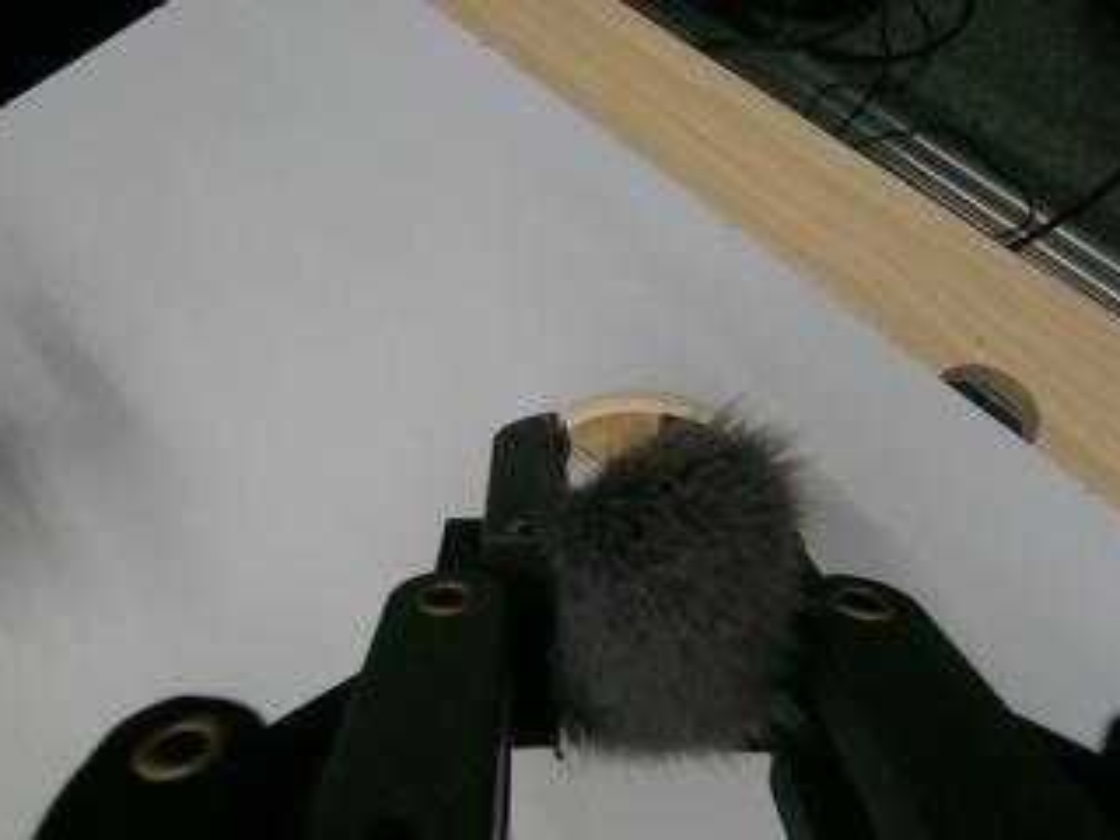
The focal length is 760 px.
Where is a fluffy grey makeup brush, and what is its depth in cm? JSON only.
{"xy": [677, 603], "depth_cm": 7.0}
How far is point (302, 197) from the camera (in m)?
0.437
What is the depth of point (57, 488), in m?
0.383
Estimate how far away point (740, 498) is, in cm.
7.5
